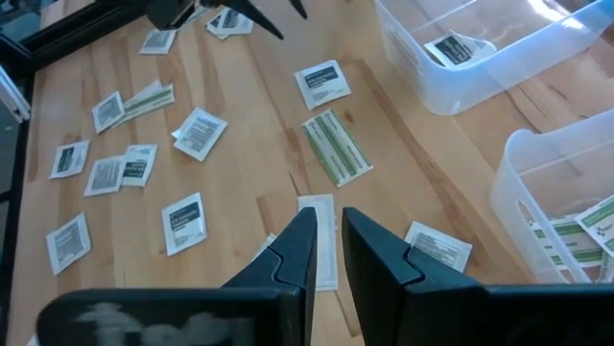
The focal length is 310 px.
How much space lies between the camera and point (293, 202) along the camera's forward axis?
1.043 ft

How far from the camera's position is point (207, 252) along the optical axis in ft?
1.051

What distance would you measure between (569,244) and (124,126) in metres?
0.506

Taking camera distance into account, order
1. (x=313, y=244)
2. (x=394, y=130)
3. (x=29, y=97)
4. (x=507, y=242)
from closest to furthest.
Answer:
1. (x=313, y=244)
2. (x=507, y=242)
3. (x=394, y=130)
4. (x=29, y=97)

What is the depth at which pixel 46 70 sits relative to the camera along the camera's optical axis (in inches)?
21.21

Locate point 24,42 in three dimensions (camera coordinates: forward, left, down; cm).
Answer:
(53.8, 48.8, -22.2)

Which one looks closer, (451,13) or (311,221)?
(311,221)

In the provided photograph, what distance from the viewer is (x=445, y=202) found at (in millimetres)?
280

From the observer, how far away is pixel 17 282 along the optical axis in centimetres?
36.7

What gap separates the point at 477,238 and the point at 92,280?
15.54 inches

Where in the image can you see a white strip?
(319, 252)

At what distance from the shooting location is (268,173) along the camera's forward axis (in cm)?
33.9

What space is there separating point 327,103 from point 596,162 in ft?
0.819

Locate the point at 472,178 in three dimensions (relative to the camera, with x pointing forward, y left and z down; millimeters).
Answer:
(282, -152, 7)

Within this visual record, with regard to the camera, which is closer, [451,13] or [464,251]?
[464,251]

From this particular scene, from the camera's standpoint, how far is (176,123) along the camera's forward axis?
1.328 ft

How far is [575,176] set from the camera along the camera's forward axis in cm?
26.0

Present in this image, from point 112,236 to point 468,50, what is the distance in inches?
17.51
